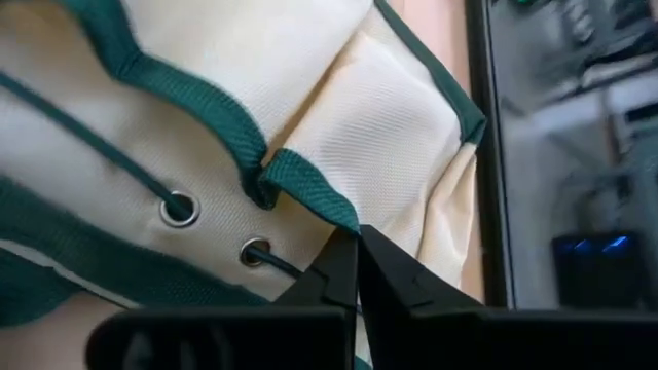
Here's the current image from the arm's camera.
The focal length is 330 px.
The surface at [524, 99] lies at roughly 2.42 meters from the camera.
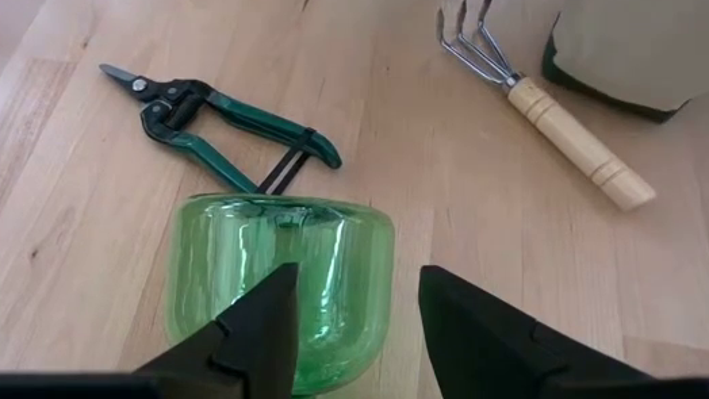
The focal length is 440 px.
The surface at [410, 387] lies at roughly 0.20 meters from the camera.
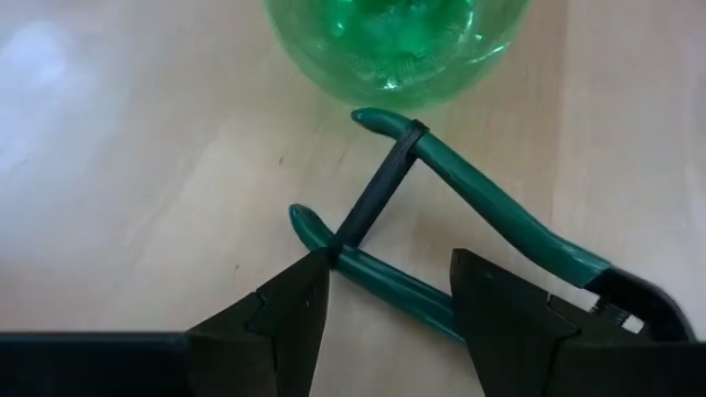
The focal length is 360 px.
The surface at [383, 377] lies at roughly 0.10 meters from the camera.
